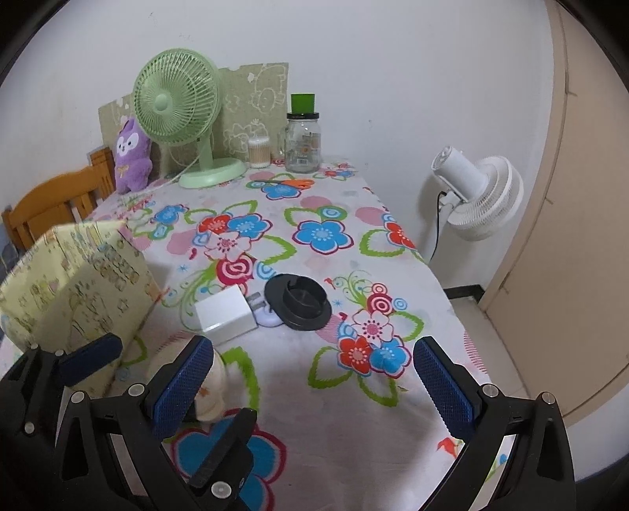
**Question:** Locate the white fan in 3D relative to the camera. Output x, y, z in cm, where the axes are x right, y down, z forward.
**Answer:** (45.5, -18.9, 50.7)

**Question:** Provide the 3D position vector of the black round lid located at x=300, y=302 in the camera's frame, axes x right, y down, z forward, in cm.
**Answer:** (-1.1, 2.8, 20.2)

